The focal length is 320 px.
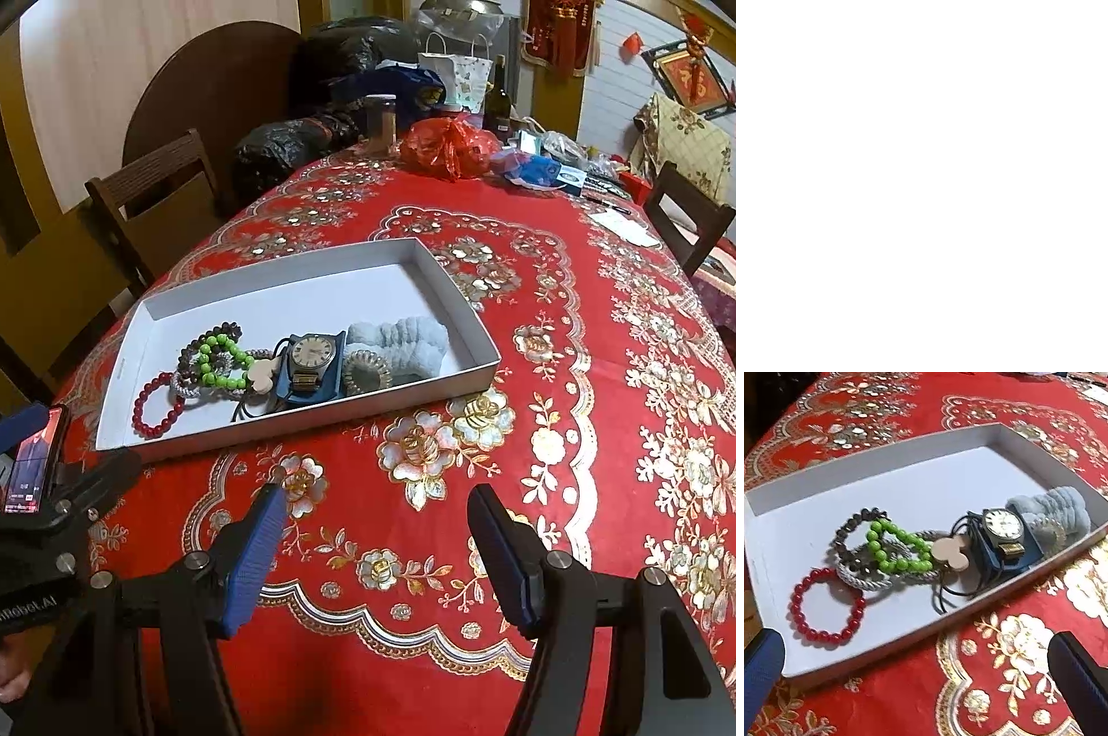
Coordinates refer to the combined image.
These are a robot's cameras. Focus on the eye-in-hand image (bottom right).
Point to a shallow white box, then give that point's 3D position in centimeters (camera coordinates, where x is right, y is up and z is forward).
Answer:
(868, 460), at (-6.4, 10.5, 34.1)

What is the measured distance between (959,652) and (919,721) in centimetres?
5.9

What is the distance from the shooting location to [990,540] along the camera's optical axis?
0.251m

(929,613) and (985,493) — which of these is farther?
(985,493)

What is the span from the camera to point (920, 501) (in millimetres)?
330

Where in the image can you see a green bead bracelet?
[896,544]

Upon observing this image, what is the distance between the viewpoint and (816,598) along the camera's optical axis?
0.802 feet

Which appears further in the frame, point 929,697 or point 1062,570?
point 1062,570

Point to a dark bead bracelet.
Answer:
(850, 523)

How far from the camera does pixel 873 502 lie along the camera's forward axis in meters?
0.325

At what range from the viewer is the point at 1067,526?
10.52 inches

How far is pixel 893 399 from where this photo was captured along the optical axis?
0.524m

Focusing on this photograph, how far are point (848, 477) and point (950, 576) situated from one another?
16.9 centimetres

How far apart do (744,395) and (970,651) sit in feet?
3.280

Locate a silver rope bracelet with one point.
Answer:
(867, 583)

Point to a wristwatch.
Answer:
(1002,526)

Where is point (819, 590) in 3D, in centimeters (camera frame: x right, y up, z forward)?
(-8.8, -3.0, 25.0)

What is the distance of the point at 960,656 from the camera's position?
0.724ft

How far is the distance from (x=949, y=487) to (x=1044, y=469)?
0.126m

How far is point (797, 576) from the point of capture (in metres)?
0.259

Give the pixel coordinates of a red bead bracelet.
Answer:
(827,606)

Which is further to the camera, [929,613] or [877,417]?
[877,417]

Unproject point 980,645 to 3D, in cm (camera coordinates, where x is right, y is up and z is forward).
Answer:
(4.1, -6.8, 22.8)
